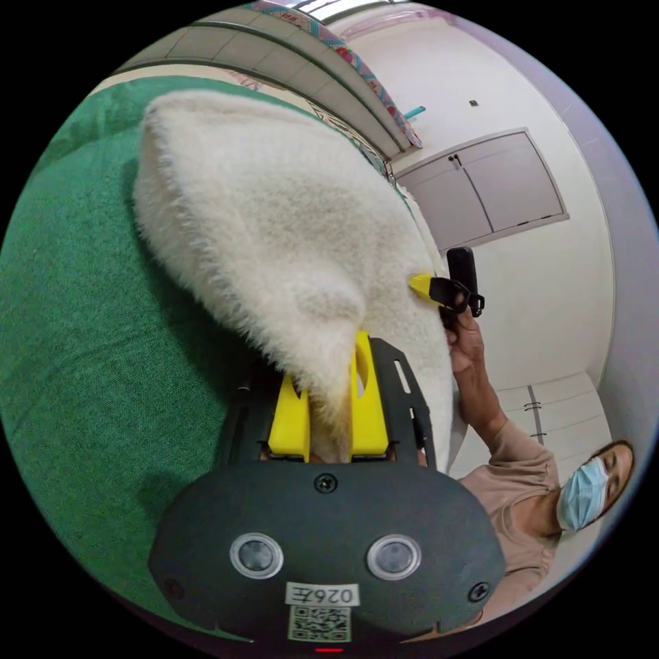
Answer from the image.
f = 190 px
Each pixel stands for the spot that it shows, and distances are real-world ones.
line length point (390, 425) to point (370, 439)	0.01 meters
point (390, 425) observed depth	0.07 meters
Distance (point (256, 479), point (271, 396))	0.04 meters
